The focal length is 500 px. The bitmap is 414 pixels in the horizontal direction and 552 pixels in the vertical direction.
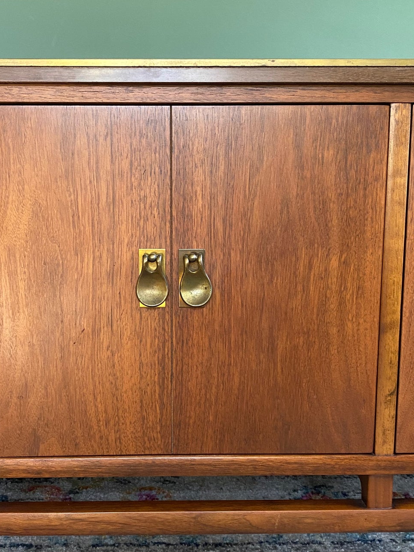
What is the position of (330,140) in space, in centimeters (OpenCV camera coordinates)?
(16, -18, 68)

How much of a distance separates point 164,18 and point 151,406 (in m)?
0.84

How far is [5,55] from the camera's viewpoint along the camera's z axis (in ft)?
3.56

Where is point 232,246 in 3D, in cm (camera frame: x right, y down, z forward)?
(3, -4, 68)

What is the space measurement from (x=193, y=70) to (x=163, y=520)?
607 millimetres

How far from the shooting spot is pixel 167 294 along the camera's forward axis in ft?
2.21

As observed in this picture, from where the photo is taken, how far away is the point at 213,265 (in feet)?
2.22

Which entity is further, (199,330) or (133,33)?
(133,33)

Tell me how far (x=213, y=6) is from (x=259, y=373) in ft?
2.70

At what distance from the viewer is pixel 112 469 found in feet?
2.24

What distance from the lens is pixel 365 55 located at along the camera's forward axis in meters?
1.16

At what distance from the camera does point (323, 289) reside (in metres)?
0.69

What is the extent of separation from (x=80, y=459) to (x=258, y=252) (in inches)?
15.0

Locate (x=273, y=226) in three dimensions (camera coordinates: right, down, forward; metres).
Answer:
(0.09, -0.07, 0.68)

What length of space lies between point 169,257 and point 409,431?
1.38ft

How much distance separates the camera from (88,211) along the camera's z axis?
655 millimetres

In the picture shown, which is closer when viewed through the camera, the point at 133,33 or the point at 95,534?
the point at 95,534

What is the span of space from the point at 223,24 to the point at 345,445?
2.92 ft

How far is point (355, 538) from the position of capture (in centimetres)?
81

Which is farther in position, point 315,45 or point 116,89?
point 315,45

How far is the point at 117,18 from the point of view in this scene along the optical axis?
1.08 m
